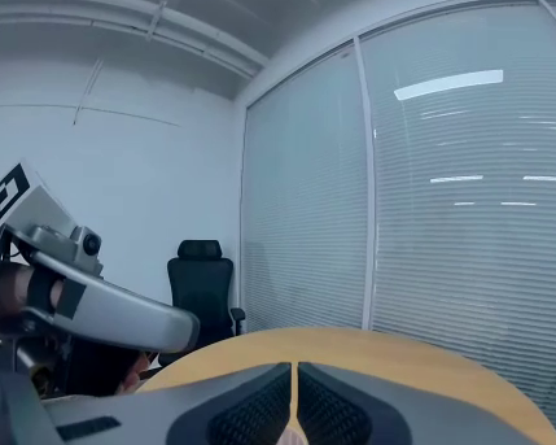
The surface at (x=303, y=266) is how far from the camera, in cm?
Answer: 106.8 cm
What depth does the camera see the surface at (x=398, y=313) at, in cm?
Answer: 66.5 cm
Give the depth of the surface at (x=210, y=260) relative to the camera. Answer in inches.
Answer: 58.5 in
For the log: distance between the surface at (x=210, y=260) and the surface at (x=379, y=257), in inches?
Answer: 47.8 in
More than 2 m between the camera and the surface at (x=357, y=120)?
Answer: no
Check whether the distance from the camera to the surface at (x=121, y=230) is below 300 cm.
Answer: yes
